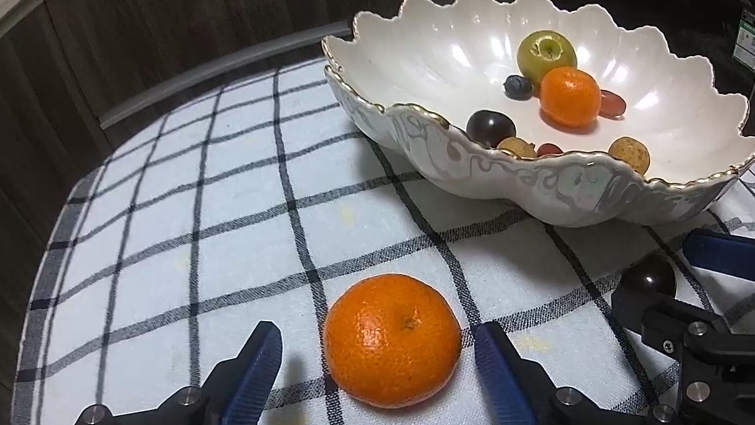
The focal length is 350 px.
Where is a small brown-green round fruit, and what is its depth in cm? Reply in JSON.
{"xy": [546, 49], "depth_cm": 20.9}
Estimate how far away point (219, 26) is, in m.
0.552
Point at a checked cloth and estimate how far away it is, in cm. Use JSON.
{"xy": [249, 206], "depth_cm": 19.9}
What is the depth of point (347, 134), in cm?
23.6
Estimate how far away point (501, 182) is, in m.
0.123
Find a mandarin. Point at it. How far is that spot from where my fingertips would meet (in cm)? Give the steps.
Where the fingertips would meet: at (376, 327), depth ≈ 13.1 cm
Mandarin: at (392, 333), depth ≈ 10.3 cm
Ahead = object depth - fingertip depth = 10.3 - 13.1 = -2.8 cm
Right of the fingertips ≈ 0.5 cm
Down from the fingertips ≈ -0.6 cm
Distance = sqrt(ahead^2 + right^2 + down^2) = sqrt((-2.8)^2 + 0.5^2 + (-0.6)^2) = 2.9 cm
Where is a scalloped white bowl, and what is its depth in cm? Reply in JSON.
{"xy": [411, 77], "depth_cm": 25.2}
